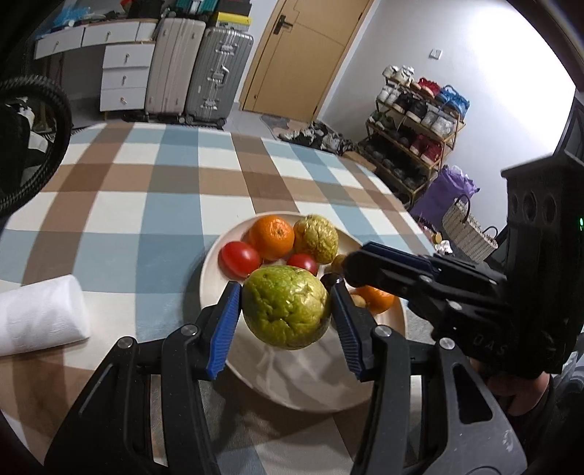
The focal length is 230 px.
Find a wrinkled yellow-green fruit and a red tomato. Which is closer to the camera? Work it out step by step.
Wrinkled yellow-green fruit: pixel (284, 302), depth ≈ 10.0 cm
Red tomato: pixel (240, 258), depth ≈ 20.6 cm
Comparison: 10.0 < 20.6
Closer: wrinkled yellow-green fruit
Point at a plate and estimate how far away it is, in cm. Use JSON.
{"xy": [311, 378], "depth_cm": 16.2}
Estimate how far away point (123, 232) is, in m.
0.20
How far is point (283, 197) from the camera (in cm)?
35.7
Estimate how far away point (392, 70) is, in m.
1.41
